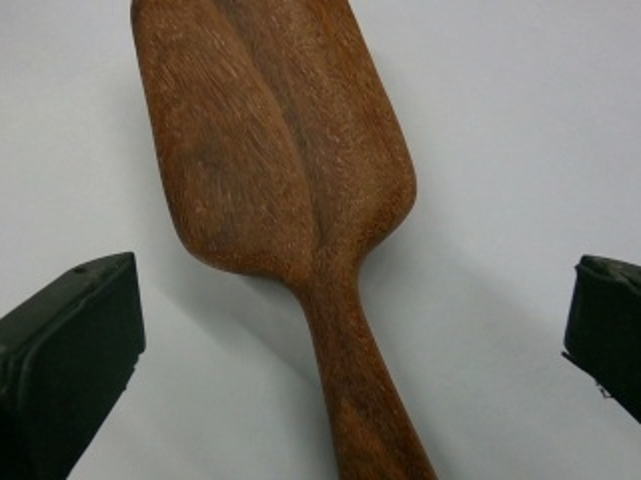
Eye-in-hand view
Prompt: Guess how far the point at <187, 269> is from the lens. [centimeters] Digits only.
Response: 16.2

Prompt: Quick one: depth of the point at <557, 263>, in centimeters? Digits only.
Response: 16.5

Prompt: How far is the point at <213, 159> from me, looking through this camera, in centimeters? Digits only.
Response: 13.6

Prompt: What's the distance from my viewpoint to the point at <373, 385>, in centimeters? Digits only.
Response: 12.0

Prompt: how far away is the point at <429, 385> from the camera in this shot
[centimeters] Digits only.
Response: 14.6

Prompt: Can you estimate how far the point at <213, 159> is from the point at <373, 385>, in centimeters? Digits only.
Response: 8.3

